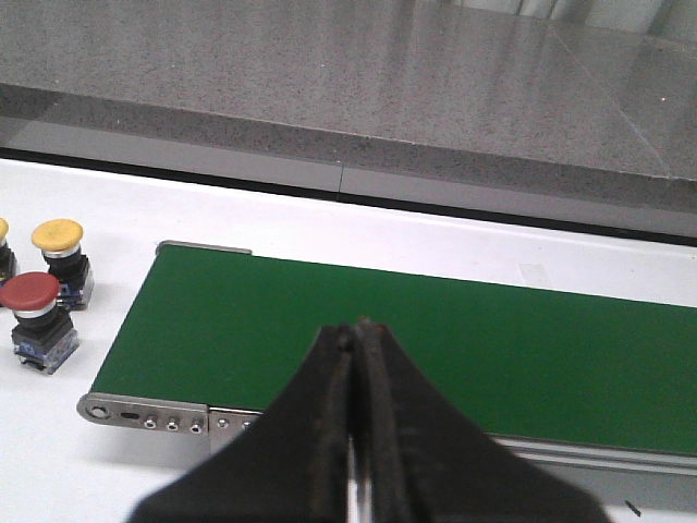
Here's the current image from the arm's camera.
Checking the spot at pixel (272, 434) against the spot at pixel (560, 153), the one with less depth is the spot at pixel (272, 434).
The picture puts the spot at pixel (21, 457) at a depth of 37 centimetres.
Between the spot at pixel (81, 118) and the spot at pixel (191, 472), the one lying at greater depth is the spot at pixel (81, 118).
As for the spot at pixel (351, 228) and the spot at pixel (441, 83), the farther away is the spot at pixel (441, 83).
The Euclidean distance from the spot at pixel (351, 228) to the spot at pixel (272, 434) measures 55 centimetres.
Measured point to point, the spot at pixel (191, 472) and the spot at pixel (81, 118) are 63 centimetres apart.
